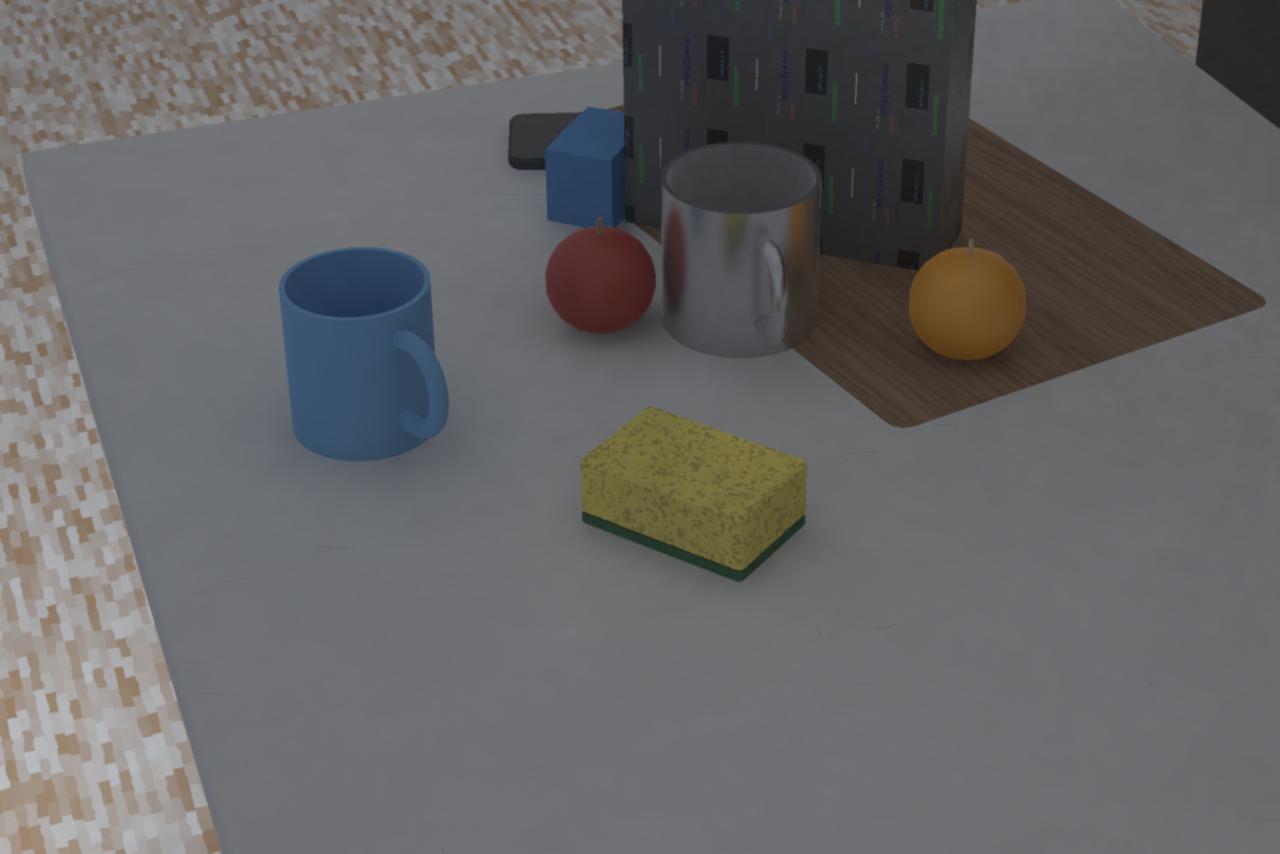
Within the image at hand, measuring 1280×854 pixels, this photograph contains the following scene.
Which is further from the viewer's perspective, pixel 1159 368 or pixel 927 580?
pixel 1159 368

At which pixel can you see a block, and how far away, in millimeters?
(587, 171), 1497 millimeters

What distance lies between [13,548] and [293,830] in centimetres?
174.1

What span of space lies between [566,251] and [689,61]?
0.151 metres

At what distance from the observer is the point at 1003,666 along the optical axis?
114.7cm

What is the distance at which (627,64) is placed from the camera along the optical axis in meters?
1.466

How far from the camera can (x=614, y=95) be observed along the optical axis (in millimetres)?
1682

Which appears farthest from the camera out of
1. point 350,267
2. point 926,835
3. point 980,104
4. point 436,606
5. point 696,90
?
point 980,104

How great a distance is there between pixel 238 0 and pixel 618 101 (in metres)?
2.471

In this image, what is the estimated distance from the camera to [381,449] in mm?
1298

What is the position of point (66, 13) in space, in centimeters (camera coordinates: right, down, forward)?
(-92.4, -66.6, 397.6)

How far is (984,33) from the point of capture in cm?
176.4

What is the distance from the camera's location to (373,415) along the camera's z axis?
50.64 inches

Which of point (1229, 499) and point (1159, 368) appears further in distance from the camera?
point (1159, 368)

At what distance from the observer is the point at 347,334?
1.259 metres

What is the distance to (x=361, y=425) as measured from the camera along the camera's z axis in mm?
1288

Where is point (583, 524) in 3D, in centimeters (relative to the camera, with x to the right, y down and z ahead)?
(-2.9, 4.9, 124.9)

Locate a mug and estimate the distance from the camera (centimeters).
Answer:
[740,255], 135.0 centimeters

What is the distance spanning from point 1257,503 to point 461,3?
9.493 ft
